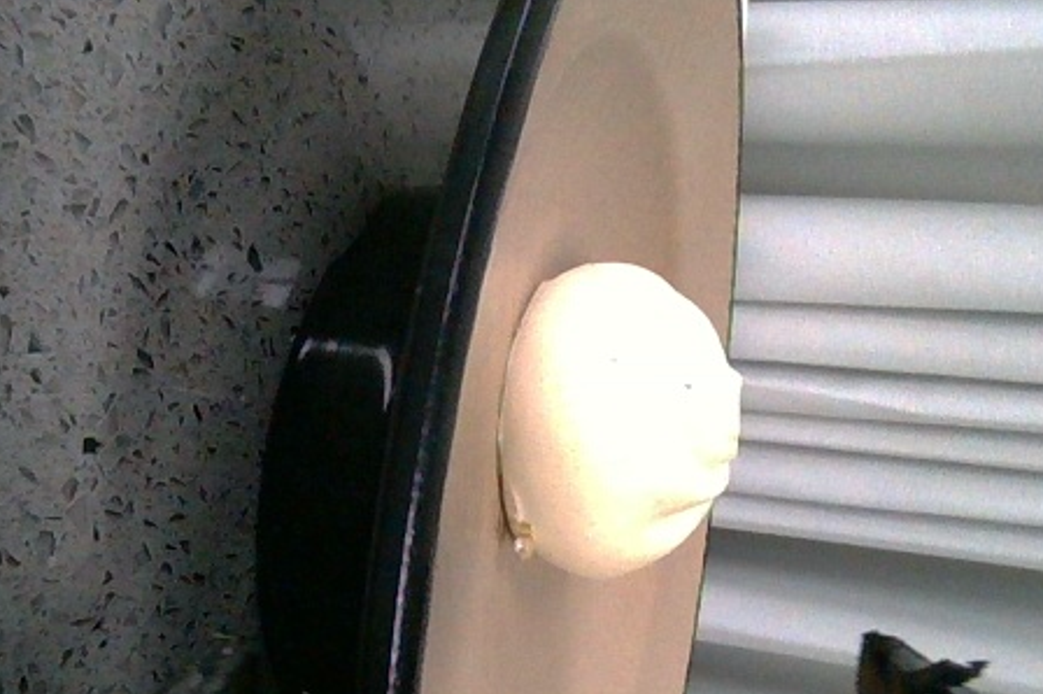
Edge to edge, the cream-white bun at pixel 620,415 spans 4.1 centimeters.
